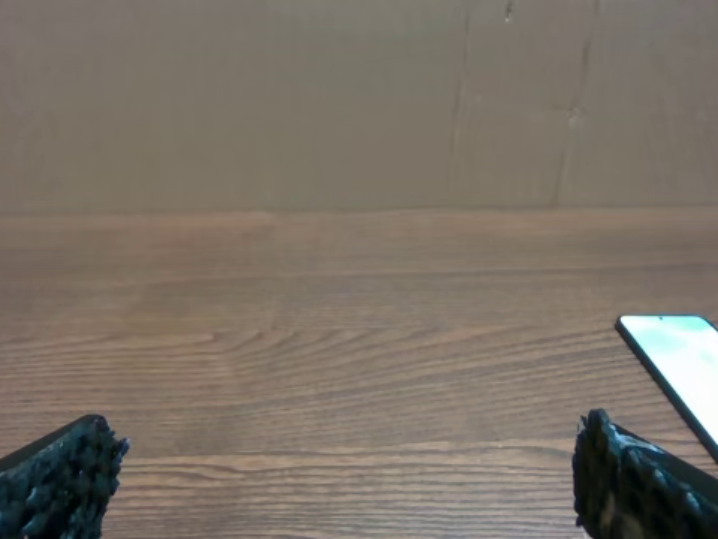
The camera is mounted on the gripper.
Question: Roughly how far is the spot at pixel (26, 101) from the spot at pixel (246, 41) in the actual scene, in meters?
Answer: 0.262 m

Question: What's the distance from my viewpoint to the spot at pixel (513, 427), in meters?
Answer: 0.318 m

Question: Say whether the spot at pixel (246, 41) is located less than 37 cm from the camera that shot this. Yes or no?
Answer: no

